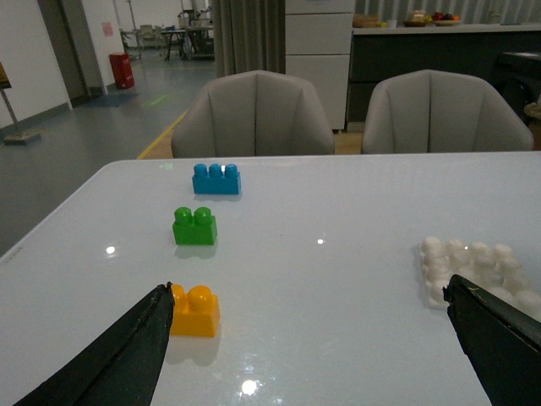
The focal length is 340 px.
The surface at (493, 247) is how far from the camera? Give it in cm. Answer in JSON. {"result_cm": 51.8}
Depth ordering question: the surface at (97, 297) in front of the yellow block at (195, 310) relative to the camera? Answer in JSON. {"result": false}
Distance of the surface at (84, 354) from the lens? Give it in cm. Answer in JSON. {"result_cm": 7.1}
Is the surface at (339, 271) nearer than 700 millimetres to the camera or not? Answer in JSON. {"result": true}
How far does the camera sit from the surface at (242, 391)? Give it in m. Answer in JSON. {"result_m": 0.335}
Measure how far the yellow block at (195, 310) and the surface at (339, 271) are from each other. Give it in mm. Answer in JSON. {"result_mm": 217}
